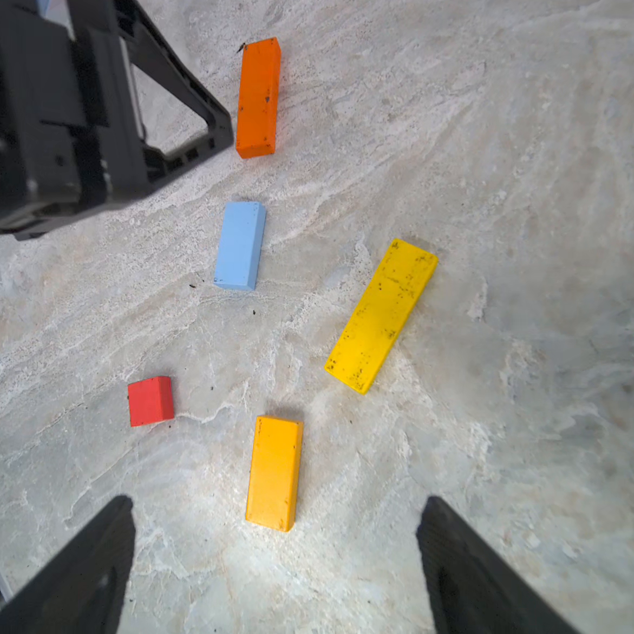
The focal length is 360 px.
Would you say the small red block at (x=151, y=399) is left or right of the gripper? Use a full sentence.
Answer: Measured against the claw, the small red block at (x=151, y=399) lies left.
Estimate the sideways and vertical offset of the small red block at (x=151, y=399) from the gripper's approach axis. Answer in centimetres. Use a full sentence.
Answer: The sideways and vertical offset from the gripper's axis to the small red block at (x=151, y=399) is 9.6 centimetres to the left and 8.7 centimetres down.
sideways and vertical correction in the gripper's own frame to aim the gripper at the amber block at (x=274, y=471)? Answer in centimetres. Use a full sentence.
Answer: Aligning the claw with the amber block at (x=274, y=471) in gripper coordinates takes 0.5 centimetres to the left and 9.8 centimetres down.
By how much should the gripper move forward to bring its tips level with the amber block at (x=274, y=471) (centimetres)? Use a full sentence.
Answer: Ignoring sideways offset, the amber block at (x=274, y=471) is ahead of the fingertips along the gripper's axis by 9.8 centimetres.
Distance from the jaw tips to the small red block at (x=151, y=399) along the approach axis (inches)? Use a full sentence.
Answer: The remaining forward travel before the fingers are even with the small red block at (x=151, y=399) is 5.8 inches.
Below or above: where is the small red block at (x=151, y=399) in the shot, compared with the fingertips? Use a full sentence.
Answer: In the shot, the small red block at (x=151, y=399) is above the fingertips.
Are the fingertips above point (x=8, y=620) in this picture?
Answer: Yes.
